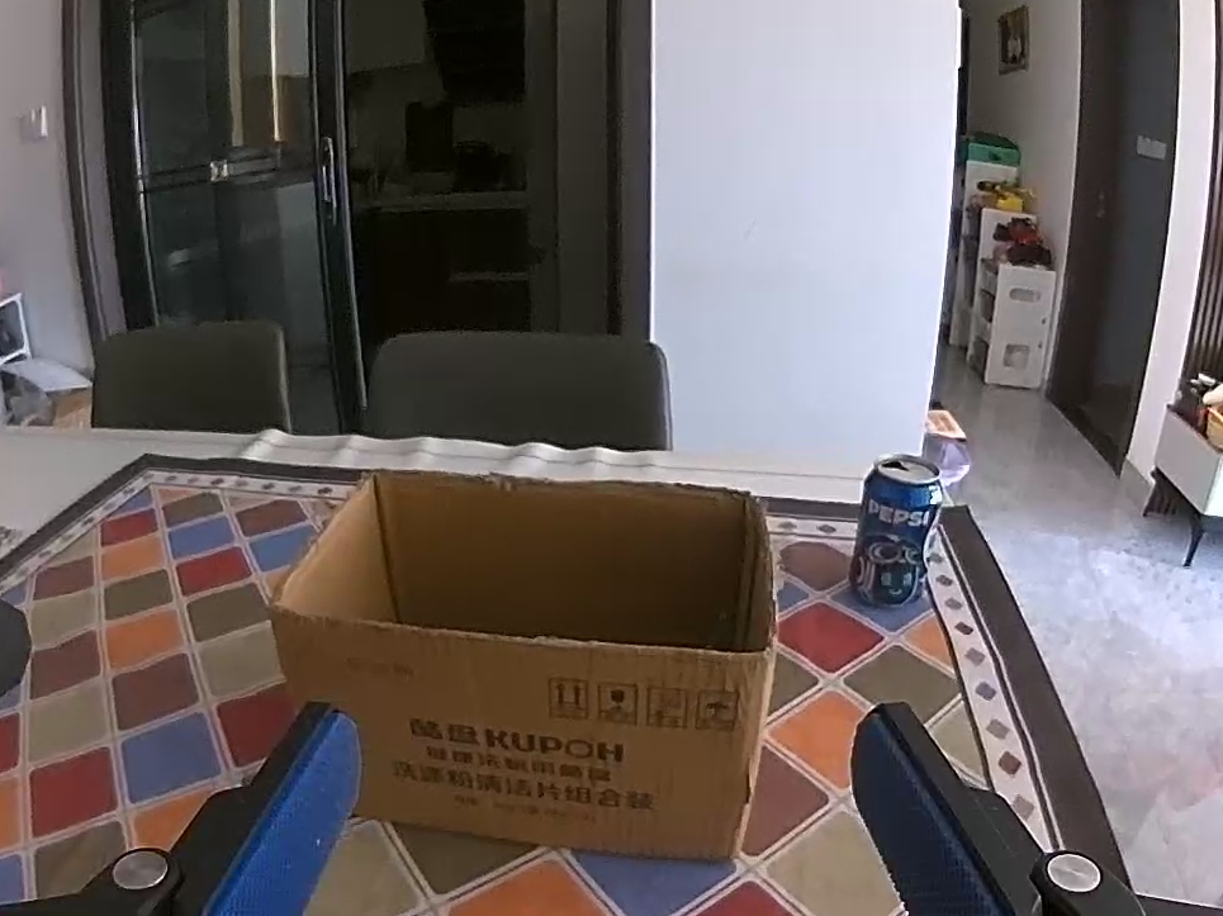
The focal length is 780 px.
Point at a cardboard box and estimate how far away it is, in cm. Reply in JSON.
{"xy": [548, 660], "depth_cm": 32.1}
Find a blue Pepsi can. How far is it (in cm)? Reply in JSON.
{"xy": [900, 494], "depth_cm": 54.6}
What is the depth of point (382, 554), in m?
0.475
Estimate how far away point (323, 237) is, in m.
1.688
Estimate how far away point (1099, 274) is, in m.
2.923
